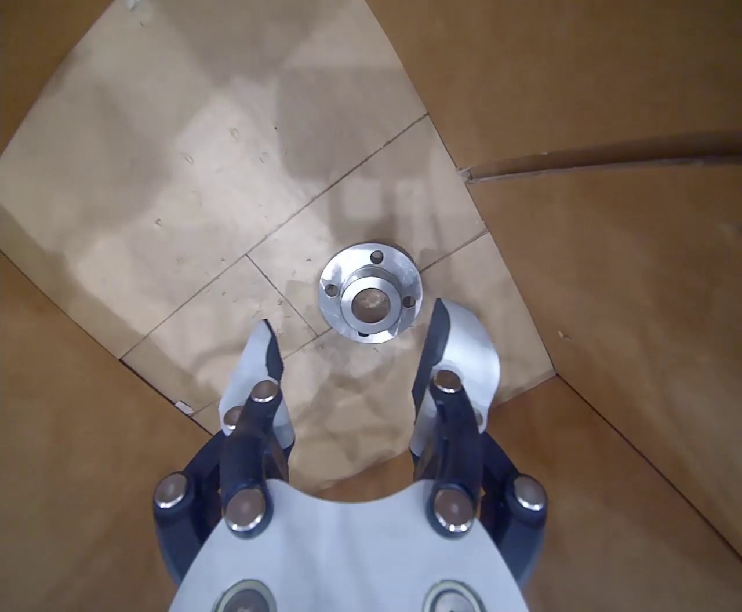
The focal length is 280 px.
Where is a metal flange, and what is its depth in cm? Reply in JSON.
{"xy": [369, 301], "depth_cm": 14.7}
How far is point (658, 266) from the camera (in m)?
0.06
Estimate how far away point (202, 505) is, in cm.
6.8
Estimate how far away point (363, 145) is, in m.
0.13
